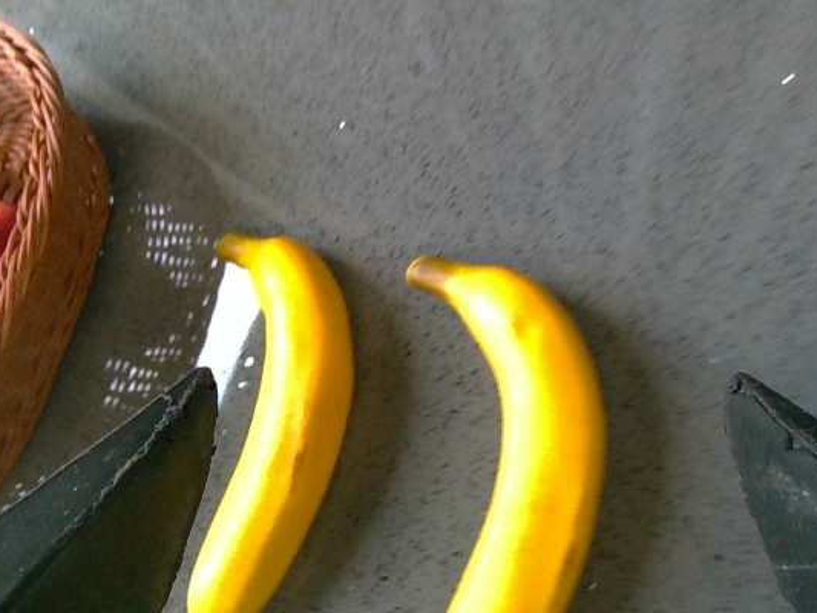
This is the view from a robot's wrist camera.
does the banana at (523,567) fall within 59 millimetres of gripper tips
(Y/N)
N
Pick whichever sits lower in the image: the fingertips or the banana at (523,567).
the banana at (523,567)
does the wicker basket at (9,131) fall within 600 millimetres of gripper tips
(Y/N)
Y
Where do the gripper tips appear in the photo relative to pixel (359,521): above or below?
above
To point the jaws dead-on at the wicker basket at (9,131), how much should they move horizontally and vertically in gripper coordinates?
left by 271 millimetres / down by 56 millimetres
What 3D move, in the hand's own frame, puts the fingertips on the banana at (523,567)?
right by 28 millimetres / down by 130 millimetres / forward by 51 millimetres
